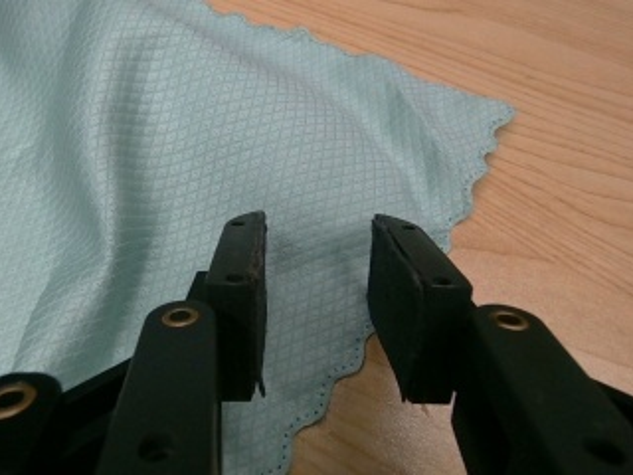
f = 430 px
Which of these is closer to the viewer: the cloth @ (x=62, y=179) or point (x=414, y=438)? point (x=414, y=438)
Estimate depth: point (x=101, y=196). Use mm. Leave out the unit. 113
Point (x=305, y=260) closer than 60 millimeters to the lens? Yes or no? no
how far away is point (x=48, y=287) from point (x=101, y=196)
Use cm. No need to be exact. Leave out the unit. 3
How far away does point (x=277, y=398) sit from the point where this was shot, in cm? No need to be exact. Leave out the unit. 9
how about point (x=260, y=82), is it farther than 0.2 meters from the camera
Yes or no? no
